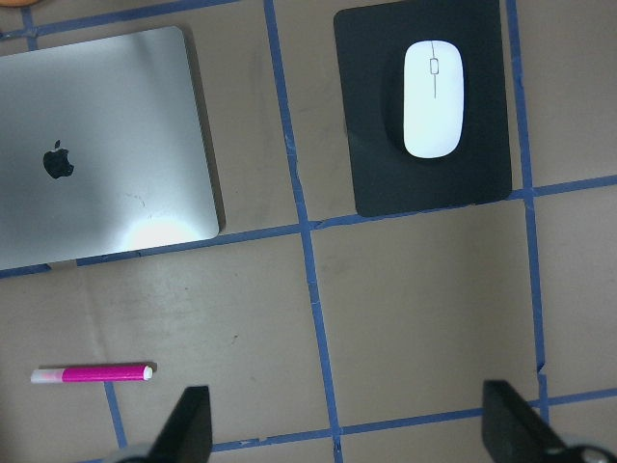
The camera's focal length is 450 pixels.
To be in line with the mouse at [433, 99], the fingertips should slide 0.106 m right.
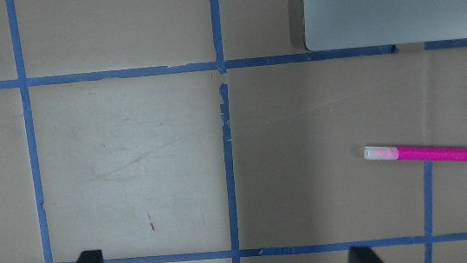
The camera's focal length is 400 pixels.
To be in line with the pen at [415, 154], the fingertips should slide 0.252 m right.
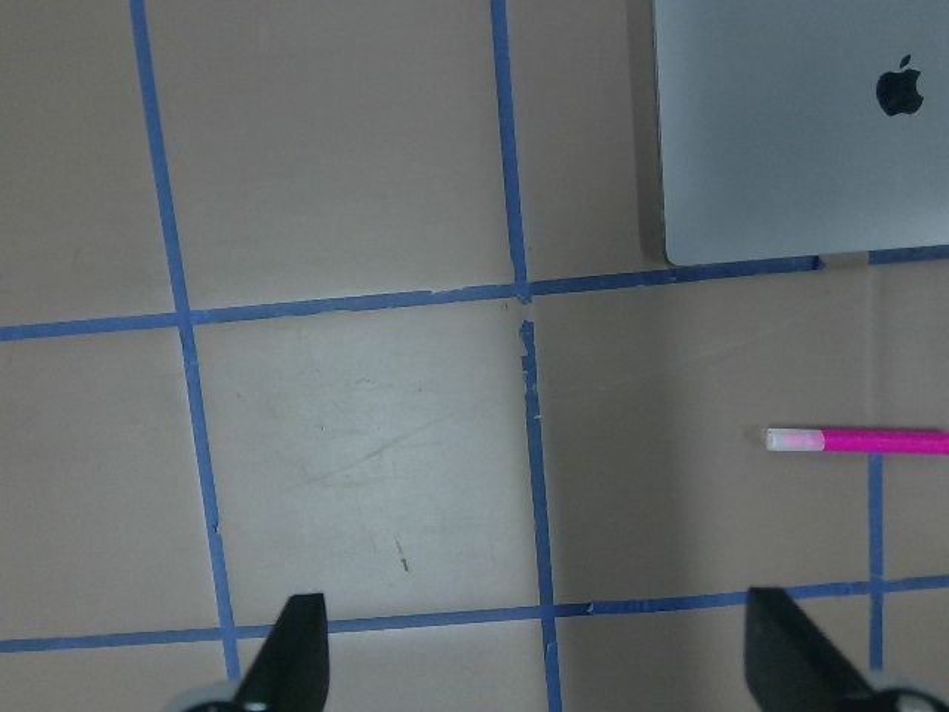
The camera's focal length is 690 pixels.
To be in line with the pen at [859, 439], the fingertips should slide 0.251 m right.
